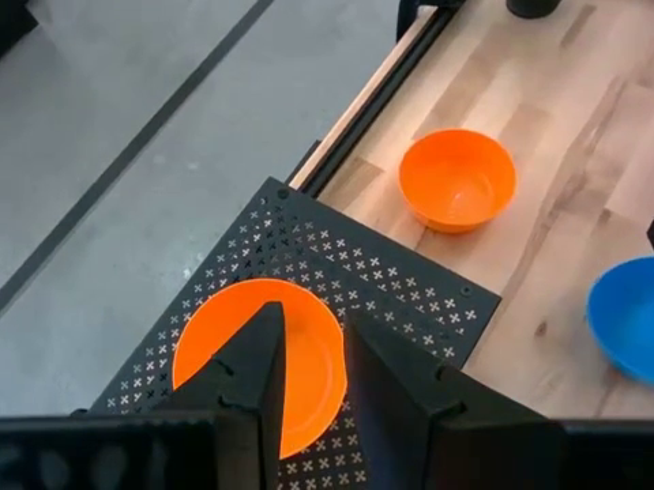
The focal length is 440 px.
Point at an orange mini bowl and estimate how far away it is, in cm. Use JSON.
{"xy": [458, 178], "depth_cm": 50.6}
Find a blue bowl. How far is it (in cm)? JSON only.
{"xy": [646, 317], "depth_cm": 40.9}
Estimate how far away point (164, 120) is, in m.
1.81
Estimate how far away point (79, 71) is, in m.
2.07
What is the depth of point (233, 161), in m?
1.64
